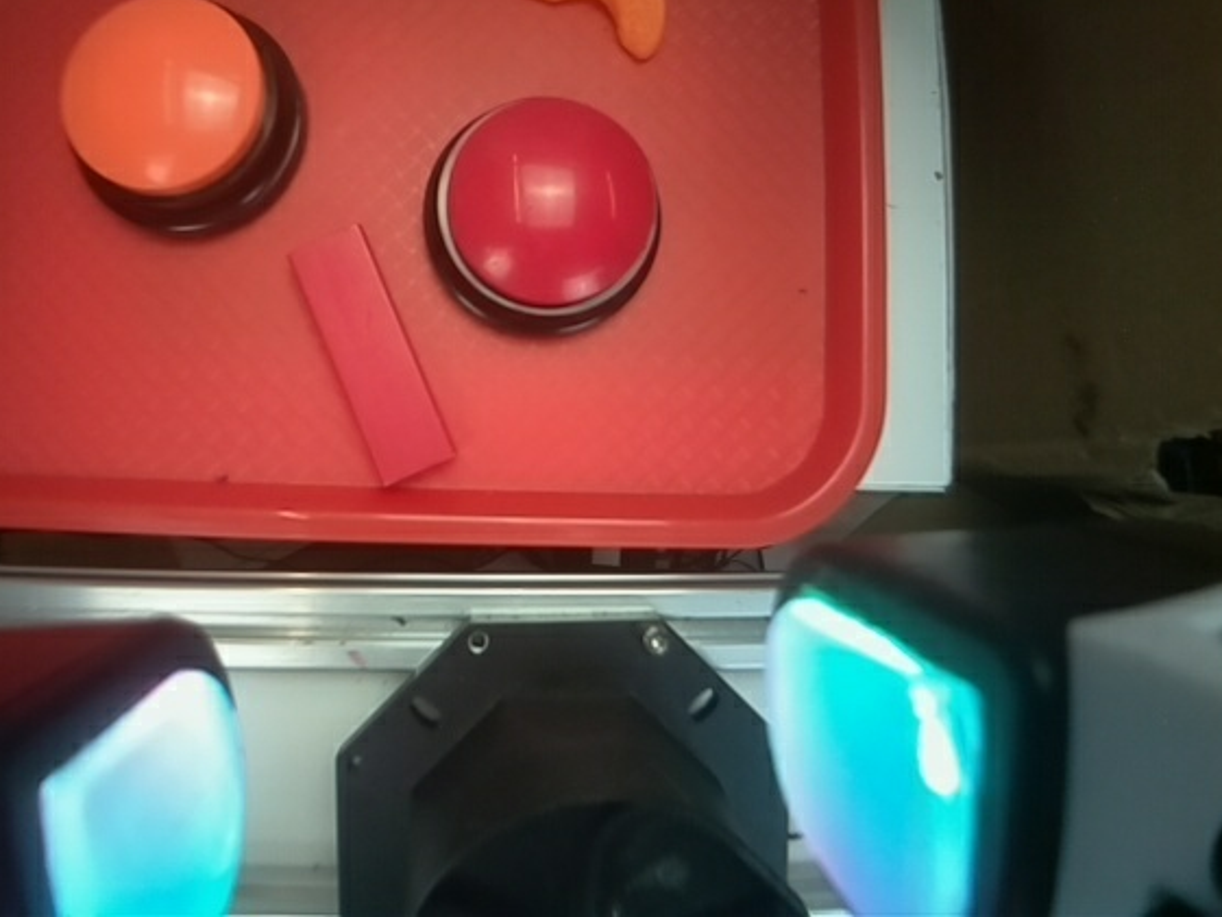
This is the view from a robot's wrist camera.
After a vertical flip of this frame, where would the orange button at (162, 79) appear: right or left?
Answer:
Left
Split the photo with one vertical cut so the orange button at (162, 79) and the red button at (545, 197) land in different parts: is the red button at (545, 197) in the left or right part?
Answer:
Right
